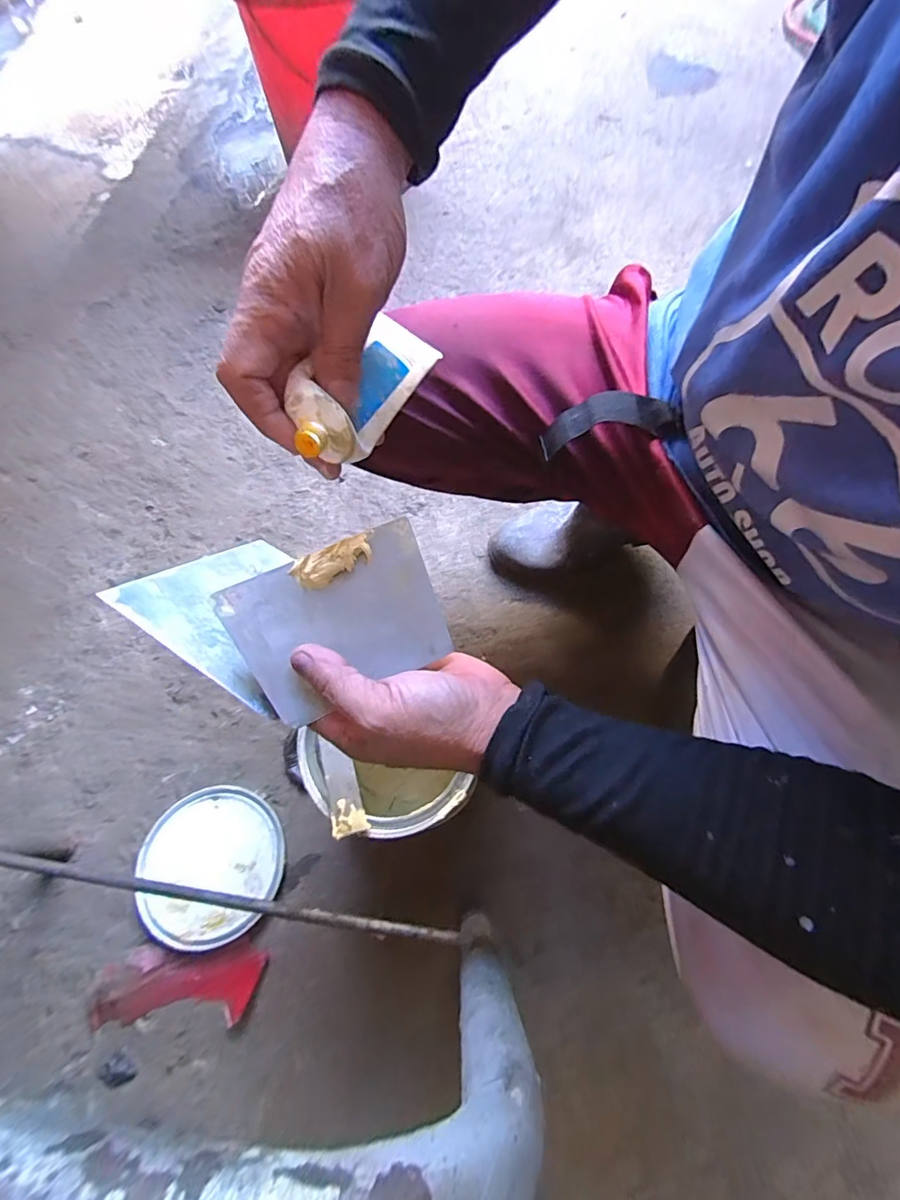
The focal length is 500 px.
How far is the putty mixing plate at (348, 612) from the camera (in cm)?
28.8
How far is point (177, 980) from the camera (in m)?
0.501
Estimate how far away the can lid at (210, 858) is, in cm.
54.2
